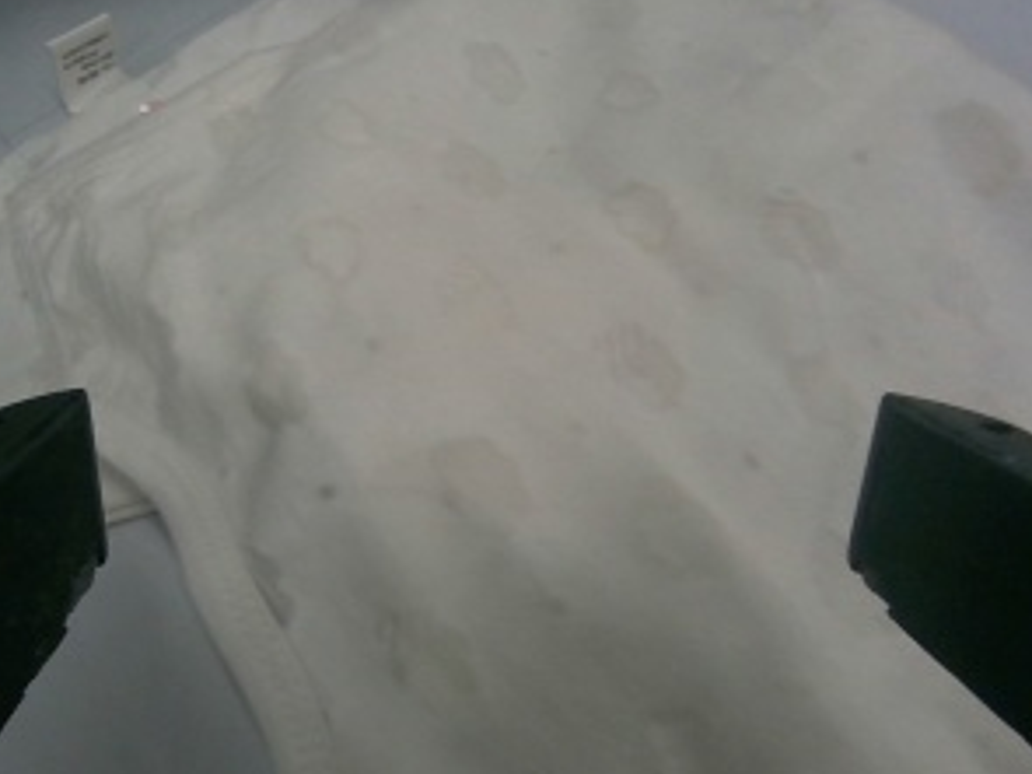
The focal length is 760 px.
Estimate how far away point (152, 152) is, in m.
0.205
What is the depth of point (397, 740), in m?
0.144
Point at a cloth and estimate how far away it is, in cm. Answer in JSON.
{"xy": [491, 281], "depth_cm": 17.4}
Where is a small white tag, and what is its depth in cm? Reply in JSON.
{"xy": [82, 50], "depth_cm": 22.5}
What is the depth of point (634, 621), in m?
0.148
